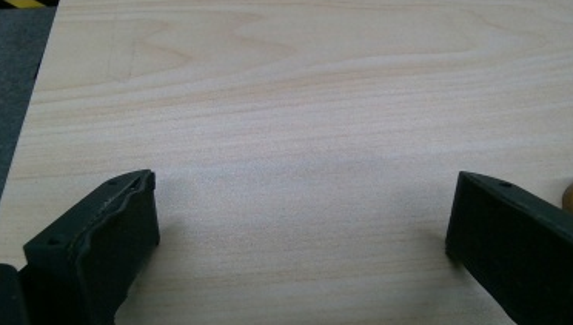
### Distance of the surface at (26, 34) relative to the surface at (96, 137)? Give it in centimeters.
116.4

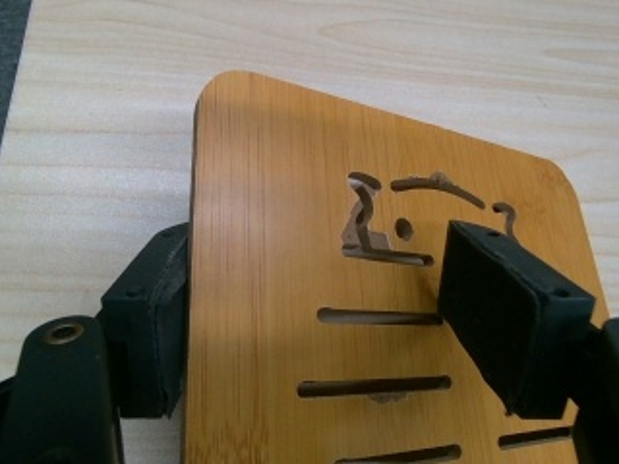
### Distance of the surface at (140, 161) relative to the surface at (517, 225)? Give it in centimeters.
11.6

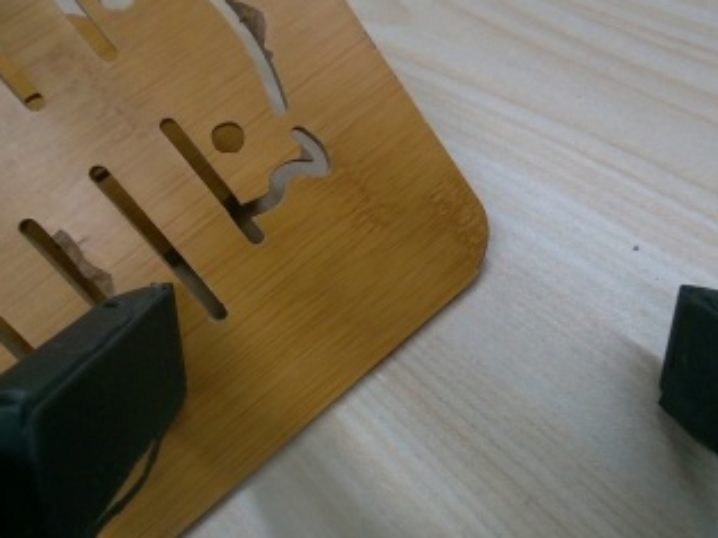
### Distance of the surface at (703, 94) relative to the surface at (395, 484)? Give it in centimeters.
12.4

